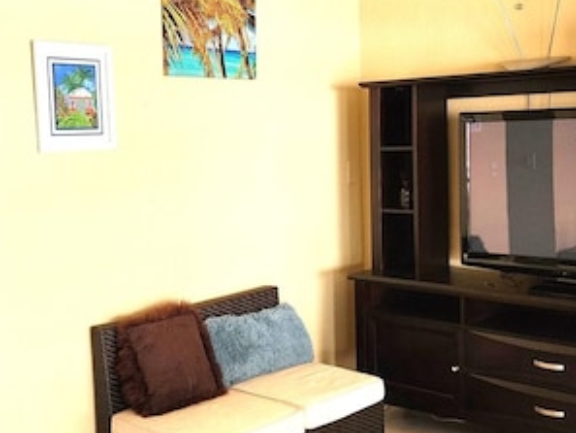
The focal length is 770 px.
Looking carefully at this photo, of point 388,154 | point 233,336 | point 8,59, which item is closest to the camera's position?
point 8,59

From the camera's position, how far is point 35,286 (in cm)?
294

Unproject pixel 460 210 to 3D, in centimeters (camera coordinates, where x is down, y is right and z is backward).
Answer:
(-3, 86, -391)

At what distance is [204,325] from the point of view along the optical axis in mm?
3393

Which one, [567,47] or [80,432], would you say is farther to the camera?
[567,47]

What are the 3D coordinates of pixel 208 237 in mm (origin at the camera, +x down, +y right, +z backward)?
(99, -379, -3629)

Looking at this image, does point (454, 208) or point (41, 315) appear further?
point (454, 208)

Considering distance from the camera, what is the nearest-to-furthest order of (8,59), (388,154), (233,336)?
(8,59) → (233,336) → (388,154)

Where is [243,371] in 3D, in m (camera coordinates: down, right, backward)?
(0.69, -0.20, -3.44)

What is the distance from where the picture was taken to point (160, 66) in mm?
3366

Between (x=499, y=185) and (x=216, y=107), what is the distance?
4.60 ft

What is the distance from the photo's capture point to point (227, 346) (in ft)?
11.2

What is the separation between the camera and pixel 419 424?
13.4 ft

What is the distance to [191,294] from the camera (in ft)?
11.7

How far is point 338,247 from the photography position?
175 inches

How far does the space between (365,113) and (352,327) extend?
1256 mm

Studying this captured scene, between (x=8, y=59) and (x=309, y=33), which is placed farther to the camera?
(x=309, y=33)

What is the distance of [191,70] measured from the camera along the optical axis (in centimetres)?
349

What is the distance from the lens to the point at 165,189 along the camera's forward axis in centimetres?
341

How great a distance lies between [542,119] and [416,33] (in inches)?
39.0

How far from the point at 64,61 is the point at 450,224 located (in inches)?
87.8

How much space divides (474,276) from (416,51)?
128 cm

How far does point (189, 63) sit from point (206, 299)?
3.62ft
